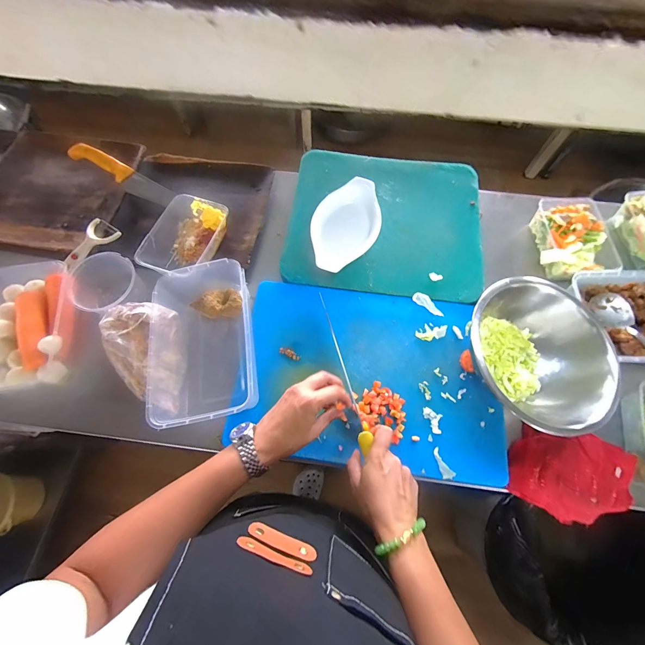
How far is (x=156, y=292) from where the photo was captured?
51.7cm

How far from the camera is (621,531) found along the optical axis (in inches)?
31.96

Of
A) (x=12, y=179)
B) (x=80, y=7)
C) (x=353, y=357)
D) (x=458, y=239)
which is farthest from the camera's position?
(x=12, y=179)

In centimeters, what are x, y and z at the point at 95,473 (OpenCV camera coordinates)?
(-86.3, 57.5, 117.3)

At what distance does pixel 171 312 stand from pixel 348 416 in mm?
358

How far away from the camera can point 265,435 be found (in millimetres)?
361

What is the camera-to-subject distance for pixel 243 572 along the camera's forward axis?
0.221 meters

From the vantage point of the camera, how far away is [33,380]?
49.4 cm

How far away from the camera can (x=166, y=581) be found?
7.79 inches

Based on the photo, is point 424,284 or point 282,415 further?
point 424,284

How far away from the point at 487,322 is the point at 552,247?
22.4cm

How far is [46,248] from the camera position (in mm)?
622

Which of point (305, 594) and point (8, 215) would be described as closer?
point (305, 594)

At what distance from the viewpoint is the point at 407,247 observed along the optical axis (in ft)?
1.997

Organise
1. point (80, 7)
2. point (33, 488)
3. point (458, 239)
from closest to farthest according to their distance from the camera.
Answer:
point (80, 7) → point (458, 239) → point (33, 488)

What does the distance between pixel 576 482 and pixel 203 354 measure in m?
0.639

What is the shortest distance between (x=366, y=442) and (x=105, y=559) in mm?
304

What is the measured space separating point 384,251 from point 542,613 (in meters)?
0.833

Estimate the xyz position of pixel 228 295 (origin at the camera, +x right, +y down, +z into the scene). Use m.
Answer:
(-0.170, -0.049, 0.559)

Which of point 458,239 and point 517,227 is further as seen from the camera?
point 517,227

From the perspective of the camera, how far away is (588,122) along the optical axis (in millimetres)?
105

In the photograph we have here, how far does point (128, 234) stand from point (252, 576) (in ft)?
2.161

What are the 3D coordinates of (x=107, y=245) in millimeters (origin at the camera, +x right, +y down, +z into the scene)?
(-434, -156, 621)
